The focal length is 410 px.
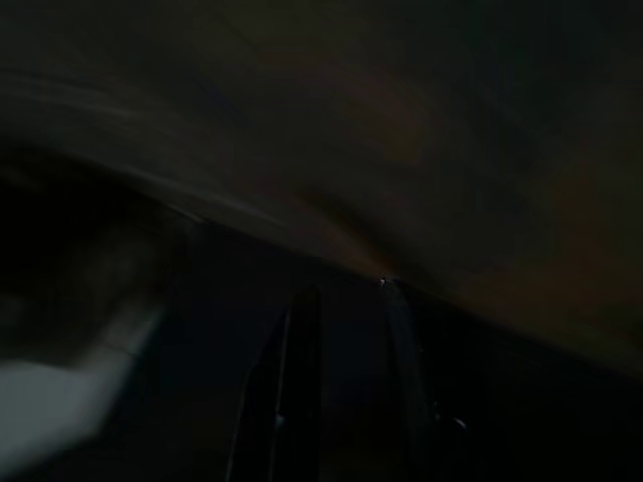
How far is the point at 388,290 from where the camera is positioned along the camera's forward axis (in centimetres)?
10.8

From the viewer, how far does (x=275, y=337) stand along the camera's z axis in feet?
0.29

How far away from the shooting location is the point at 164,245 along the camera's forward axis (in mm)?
888

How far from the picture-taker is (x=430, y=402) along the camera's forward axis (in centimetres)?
7.1
